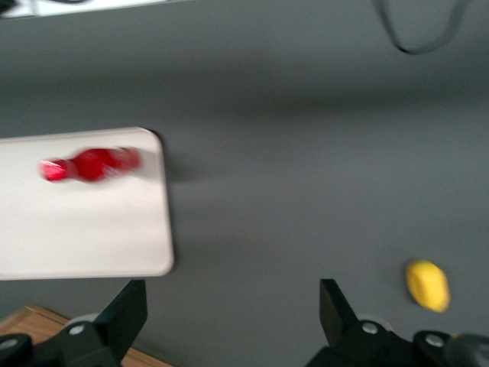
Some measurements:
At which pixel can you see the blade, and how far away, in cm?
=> Not in this picture.
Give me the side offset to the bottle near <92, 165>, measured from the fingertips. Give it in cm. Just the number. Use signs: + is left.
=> 19.2
